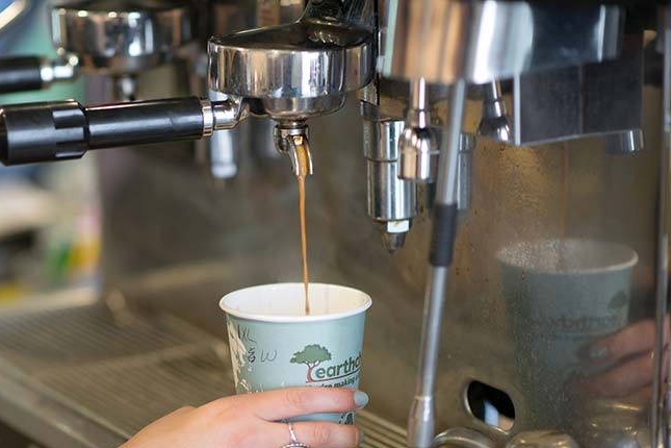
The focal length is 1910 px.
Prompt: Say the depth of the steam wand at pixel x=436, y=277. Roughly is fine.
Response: 90 cm

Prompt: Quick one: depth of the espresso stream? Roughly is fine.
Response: 105 cm

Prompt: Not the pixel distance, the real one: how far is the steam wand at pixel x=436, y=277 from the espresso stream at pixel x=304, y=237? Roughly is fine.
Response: 16 cm

